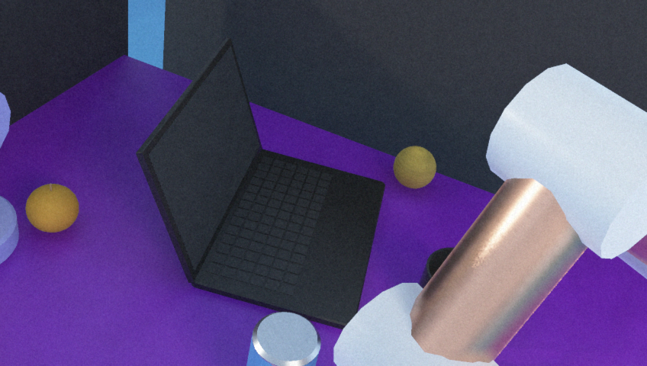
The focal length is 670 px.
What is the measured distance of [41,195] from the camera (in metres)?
0.821

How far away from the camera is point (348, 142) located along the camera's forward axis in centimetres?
113.5

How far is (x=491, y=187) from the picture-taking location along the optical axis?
1278 mm

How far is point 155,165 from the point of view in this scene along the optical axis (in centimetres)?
73.8

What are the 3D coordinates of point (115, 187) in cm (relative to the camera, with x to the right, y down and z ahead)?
(-29.1, 0.7, 94.0)

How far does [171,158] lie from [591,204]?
49.0 cm

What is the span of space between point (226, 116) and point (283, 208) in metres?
0.151

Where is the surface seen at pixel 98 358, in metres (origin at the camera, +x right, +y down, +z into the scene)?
(-0.242, 0.189, 0.721)

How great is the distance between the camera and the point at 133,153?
39.68 inches

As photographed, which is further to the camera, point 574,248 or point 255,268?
point 255,268

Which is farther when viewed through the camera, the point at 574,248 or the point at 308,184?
the point at 308,184

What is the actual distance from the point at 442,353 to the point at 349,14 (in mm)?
827

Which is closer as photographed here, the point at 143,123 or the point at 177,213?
the point at 177,213

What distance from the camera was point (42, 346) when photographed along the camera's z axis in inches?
28.36

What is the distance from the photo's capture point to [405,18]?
45.86 inches

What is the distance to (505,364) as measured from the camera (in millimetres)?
818

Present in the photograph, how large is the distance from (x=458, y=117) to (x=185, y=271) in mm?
630
